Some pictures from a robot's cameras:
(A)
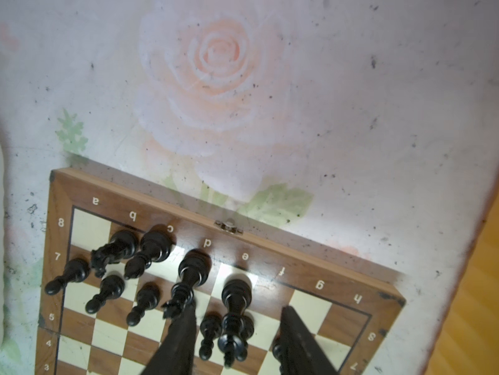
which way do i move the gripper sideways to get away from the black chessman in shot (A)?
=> Right
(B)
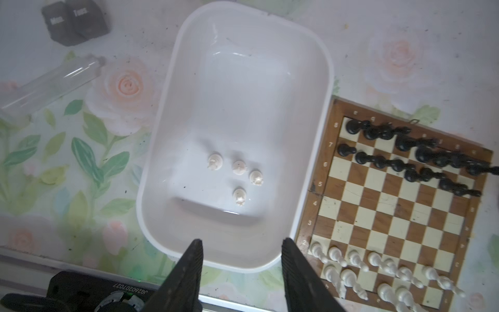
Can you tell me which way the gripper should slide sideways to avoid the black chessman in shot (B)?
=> Left
